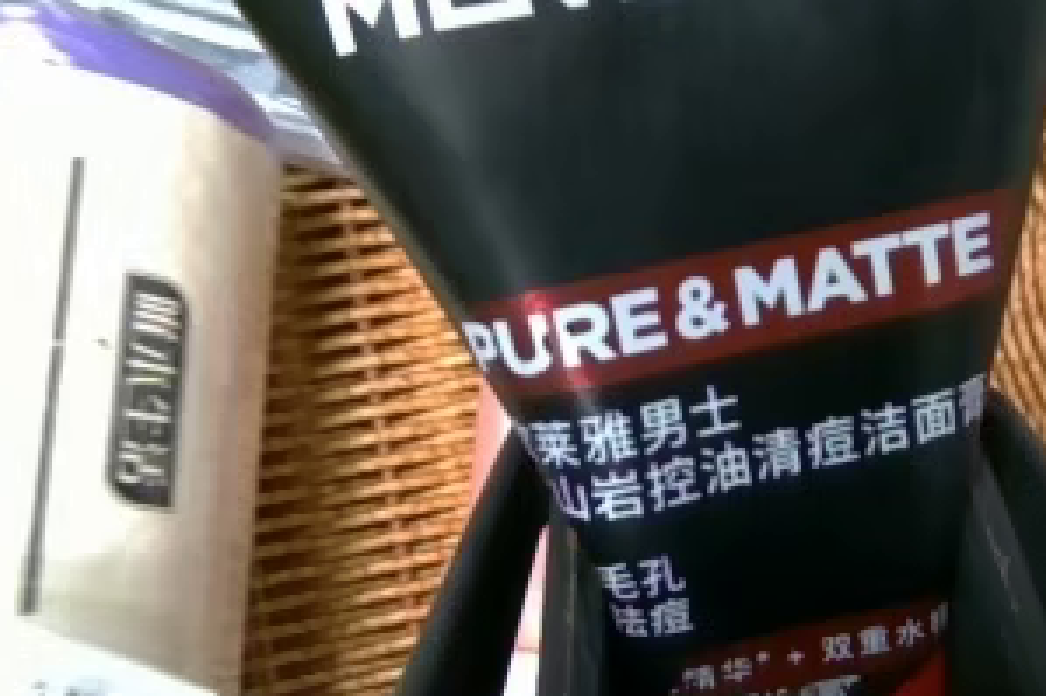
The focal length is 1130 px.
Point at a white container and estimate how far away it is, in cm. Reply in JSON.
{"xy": [36, 456], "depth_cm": 16.1}
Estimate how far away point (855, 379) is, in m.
0.092
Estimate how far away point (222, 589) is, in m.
0.182
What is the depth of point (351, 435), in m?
0.230
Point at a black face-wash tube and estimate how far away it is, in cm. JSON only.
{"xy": [666, 47], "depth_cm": 7.4}
